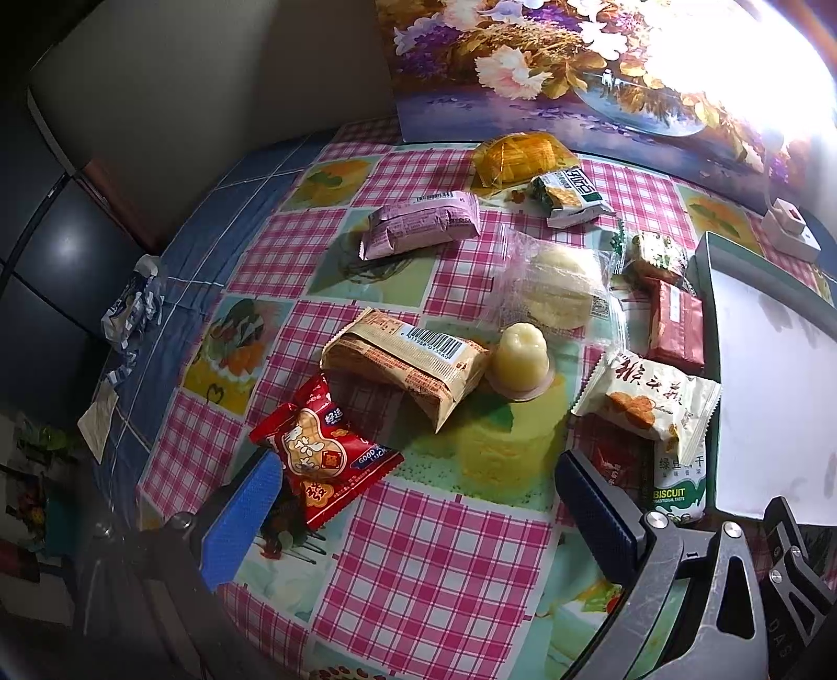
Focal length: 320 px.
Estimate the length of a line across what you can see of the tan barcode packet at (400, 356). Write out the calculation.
Actual size ≈ 8.9 cm
Endpoints: (346, 326), (467, 393)
Size in the image = √((467 - 346)² + (393 - 326)²) = 138 px
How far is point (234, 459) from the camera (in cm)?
23.0
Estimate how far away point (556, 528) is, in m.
0.160
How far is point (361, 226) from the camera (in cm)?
30.8
